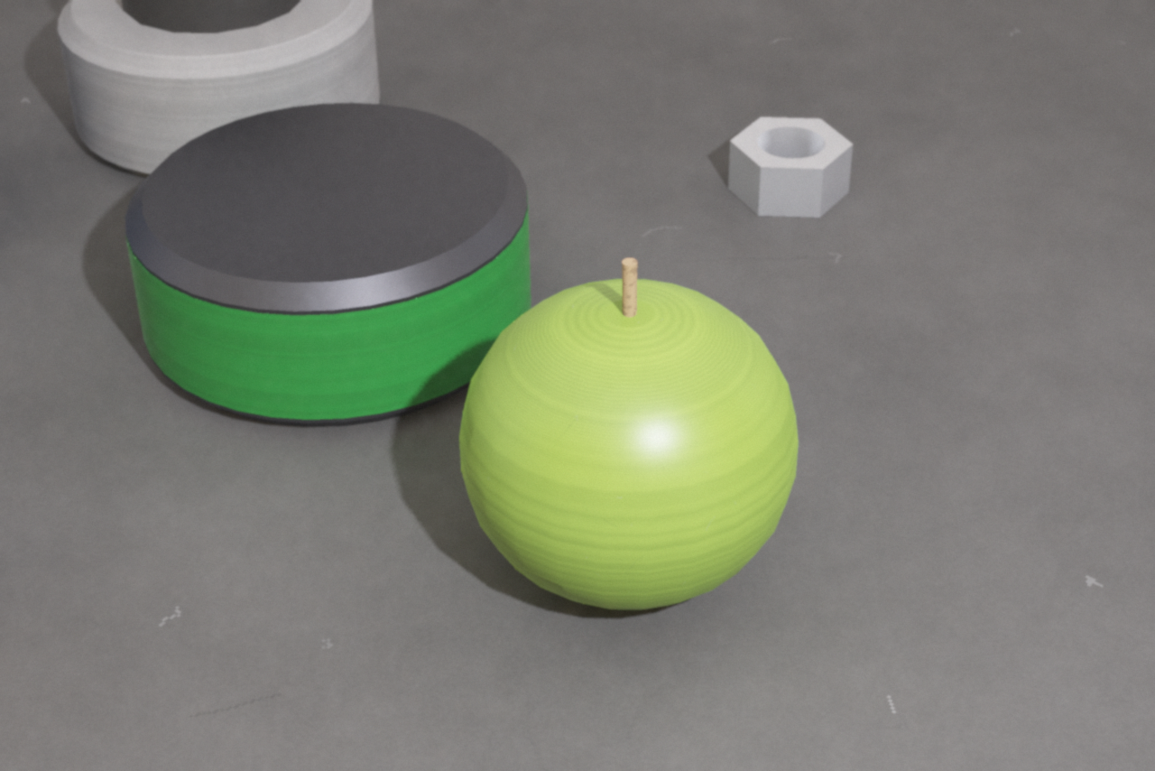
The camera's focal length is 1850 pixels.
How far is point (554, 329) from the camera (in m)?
0.313
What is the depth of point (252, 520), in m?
0.356
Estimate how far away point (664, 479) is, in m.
0.300
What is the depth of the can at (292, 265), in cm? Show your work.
Physical size ~ 8.1 cm
Edge pixels: (133, 274), (529, 254)
Size in pixels = sqrt((529 - 133)**2 + (274 - 254)**2) = 397 px
Depth = focal length * physical size / size in pixels = 1850 * 8.1 / 397 = 37.7 cm
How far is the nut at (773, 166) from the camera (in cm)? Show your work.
Physical size ~ 2.9 cm
Edge pixels: (729, 165), (850, 169)
Size in pixels = sqrt((850 - 729)**2 + (169 - 165)**2) = 121 px
Depth = focal length * physical size / size in pixels = 1850 * 2.9 / 121 = 44.3 cm
